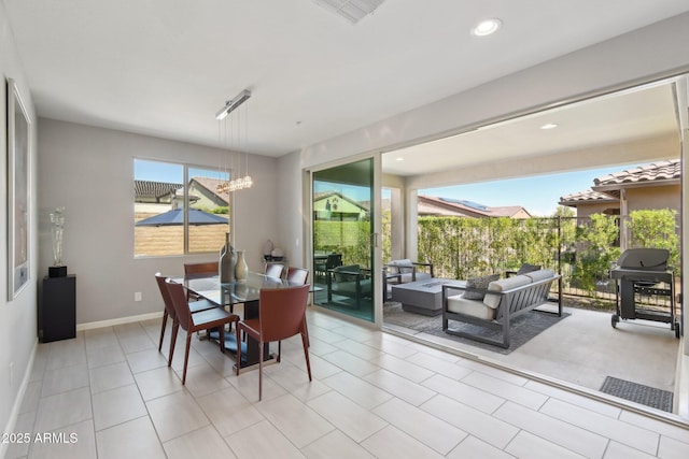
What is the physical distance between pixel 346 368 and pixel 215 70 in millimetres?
2944

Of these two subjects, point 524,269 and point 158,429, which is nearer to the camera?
point 158,429

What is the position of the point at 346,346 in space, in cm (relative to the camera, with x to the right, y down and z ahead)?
(2, 131, 357)

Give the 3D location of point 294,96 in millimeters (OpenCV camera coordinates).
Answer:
(-529, -1412, 3377)

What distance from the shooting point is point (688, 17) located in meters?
2.04

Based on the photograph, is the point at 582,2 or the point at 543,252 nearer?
the point at 582,2

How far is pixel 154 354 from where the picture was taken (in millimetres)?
3340

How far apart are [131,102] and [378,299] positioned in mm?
3679

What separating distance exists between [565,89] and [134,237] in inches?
210

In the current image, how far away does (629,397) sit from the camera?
98.3 inches

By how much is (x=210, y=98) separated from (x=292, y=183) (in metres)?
2.41

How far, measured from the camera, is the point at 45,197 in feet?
13.0

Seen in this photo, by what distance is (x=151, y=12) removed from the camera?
206 cm

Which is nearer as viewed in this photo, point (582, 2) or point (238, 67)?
point (582, 2)

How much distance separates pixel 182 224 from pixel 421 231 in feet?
18.2

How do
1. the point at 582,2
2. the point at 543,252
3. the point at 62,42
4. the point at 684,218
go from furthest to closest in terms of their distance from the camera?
the point at 543,252
the point at 684,218
the point at 62,42
the point at 582,2

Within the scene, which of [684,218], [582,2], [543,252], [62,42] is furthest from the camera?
[543,252]

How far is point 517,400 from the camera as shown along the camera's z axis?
2.41 m

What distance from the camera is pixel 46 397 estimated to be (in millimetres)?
2488

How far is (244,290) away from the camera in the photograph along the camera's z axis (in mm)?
3084

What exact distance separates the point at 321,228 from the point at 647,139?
5.08m

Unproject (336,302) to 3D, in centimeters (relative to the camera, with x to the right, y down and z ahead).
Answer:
(-12, 112, 488)

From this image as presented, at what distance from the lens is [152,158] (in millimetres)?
4770
